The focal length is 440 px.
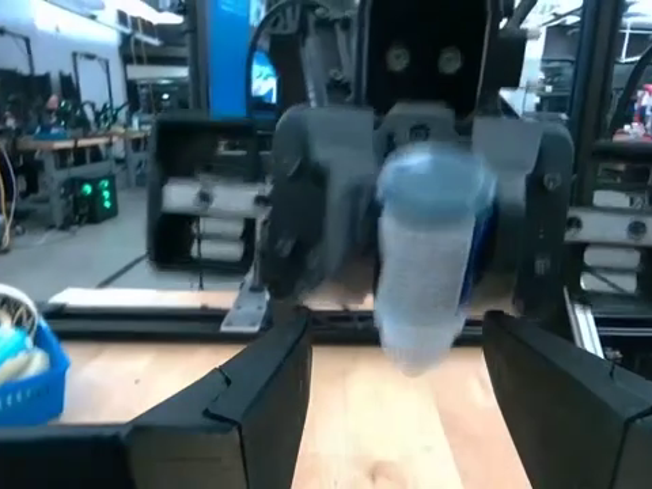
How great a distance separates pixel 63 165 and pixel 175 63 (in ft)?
5.823

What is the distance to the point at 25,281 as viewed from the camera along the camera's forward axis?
9.729ft

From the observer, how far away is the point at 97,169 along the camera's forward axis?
14.967 ft

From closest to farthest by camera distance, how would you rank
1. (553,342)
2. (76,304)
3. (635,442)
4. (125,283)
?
(635,442) < (553,342) < (76,304) < (125,283)

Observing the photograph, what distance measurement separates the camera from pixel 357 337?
565 mm

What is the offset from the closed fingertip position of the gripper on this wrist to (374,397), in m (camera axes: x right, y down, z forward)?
(0.034, 0.142, 0.352)

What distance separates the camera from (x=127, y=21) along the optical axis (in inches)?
197.49

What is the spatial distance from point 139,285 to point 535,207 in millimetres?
3074

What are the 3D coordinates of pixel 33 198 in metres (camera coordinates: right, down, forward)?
(-2.626, -0.408, 4.117)

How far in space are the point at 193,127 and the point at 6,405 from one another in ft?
1.233

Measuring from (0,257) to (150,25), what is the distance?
309.8cm

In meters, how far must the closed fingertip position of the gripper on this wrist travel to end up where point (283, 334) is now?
0.031

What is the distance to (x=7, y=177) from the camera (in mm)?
3879

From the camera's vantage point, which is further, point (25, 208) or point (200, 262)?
point (25, 208)

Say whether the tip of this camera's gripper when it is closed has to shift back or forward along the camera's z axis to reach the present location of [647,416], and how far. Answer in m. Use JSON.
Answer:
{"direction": "back", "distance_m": 0.054}

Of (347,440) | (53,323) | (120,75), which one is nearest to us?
(347,440)

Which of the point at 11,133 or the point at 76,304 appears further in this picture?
the point at 11,133

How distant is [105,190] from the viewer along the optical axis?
4.440 m

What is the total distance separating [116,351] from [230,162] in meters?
0.472

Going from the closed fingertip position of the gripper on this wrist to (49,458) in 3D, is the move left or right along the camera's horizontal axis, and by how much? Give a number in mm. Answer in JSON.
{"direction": "left", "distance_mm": 40}

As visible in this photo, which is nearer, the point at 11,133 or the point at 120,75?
the point at 11,133

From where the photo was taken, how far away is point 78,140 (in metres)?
4.244

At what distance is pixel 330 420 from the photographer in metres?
0.428

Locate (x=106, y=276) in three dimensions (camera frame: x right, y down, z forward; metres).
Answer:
(-1.482, 0.218, 3.076)

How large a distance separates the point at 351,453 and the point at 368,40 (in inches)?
13.46

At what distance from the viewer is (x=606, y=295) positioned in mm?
144

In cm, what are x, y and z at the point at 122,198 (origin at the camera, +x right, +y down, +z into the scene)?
(-233.0, -52.3, 522.6)
